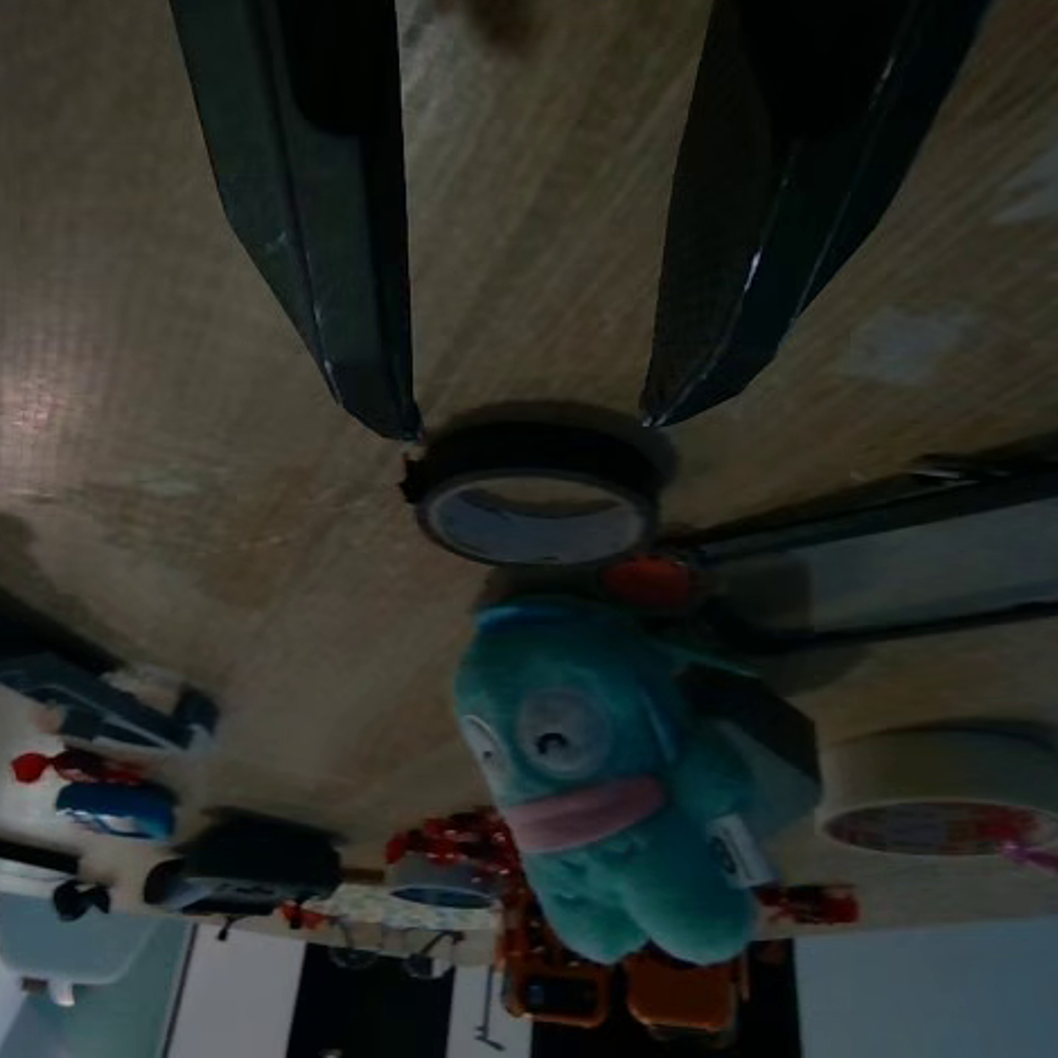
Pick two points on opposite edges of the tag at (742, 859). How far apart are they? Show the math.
Real size ~ 2.0 cm
Edges: (721, 817), (755, 885)
Apparent size = sqrt((755 - 721)**2 + (885 - 817)**2) = 76 px
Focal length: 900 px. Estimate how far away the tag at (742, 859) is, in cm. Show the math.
Depth = focal length * real size / apparent size = 900 * 2.0 / 76 = 23.7 cm
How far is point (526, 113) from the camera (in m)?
0.136
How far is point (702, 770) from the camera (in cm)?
24.9
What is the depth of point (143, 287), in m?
0.182
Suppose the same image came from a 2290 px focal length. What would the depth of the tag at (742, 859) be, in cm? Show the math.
Depth = focal length * real size / apparent size = 2290 * 2.0 / 76 = 60.3 cm
